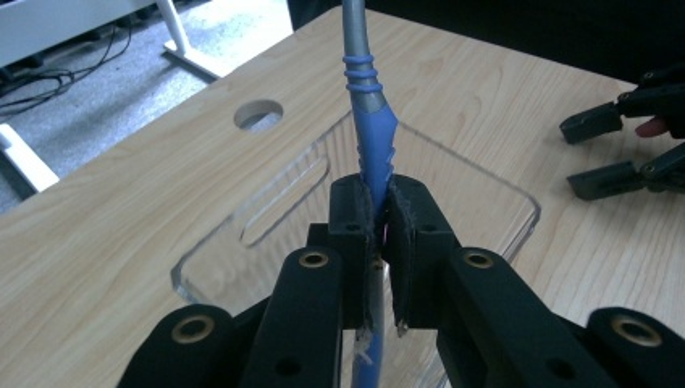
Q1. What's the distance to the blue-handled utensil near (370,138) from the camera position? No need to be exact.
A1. The blue-handled utensil near (370,138) sits about 97 mm away.

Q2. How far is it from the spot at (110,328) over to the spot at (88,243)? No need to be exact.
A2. That's roughly 79 mm.

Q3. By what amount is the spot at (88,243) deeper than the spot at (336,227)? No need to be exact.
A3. Around 182 mm deeper.

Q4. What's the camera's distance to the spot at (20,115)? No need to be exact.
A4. Close to 1384 mm.

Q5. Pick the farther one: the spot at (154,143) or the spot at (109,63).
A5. The spot at (109,63) is the farther one.

